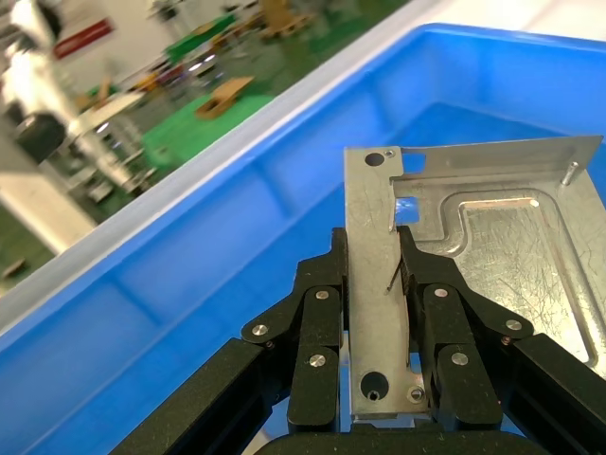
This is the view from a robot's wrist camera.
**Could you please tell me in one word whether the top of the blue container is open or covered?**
Open

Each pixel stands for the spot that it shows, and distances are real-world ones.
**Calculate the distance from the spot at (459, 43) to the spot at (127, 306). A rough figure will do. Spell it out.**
thirty-three centimetres

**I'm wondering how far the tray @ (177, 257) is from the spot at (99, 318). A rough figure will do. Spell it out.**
six centimetres

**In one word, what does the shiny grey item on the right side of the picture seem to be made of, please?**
Metal

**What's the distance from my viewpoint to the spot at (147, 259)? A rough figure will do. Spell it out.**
twenty-seven centimetres

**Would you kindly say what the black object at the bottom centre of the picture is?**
It is a black robotic gripper with two fingers.

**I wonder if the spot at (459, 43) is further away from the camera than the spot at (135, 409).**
yes

